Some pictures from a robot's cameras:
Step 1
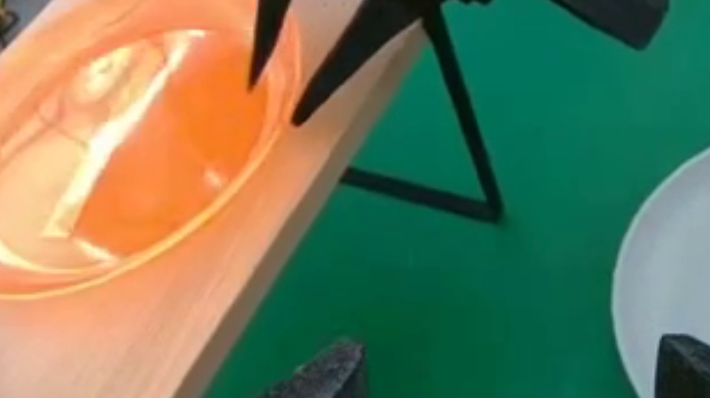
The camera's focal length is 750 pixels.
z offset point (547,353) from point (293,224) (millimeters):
84
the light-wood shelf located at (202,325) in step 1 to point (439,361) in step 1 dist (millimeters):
154
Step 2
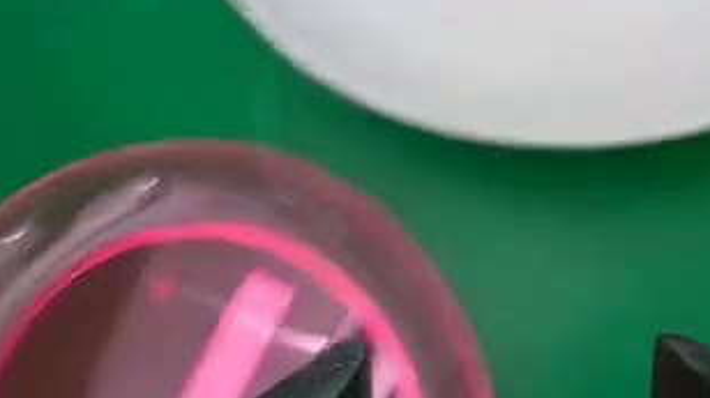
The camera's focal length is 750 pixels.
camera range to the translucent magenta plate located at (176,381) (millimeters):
190
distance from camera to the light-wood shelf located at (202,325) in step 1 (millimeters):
248
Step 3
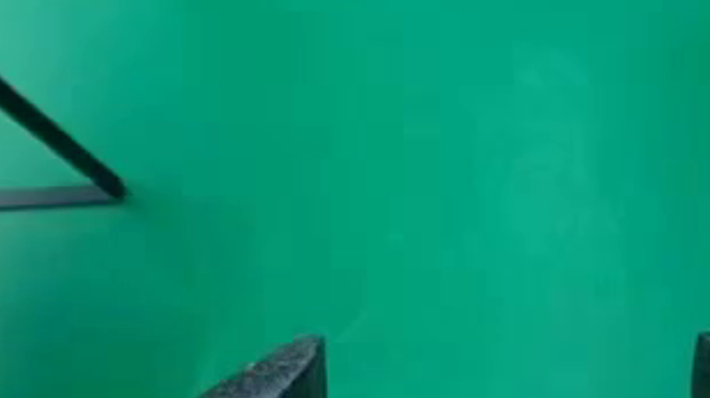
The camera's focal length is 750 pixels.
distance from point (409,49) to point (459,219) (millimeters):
100
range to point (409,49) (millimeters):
366
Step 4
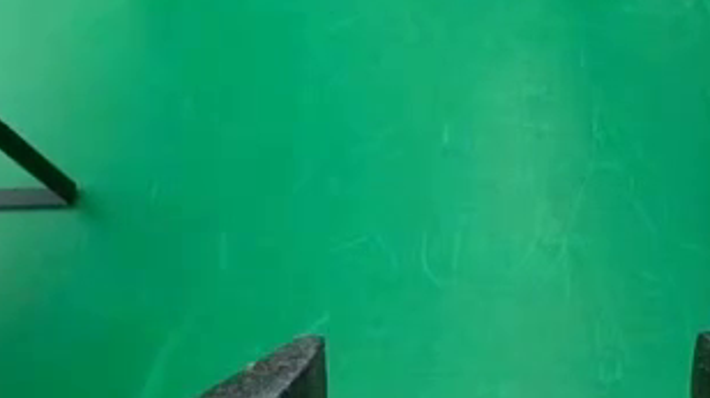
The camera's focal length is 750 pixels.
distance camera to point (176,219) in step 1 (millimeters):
280
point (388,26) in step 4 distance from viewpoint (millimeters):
381
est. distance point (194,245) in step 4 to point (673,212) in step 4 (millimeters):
207
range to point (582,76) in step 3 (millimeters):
324
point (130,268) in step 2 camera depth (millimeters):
202
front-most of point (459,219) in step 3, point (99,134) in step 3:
point (459,219) in step 3
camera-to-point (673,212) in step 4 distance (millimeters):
283
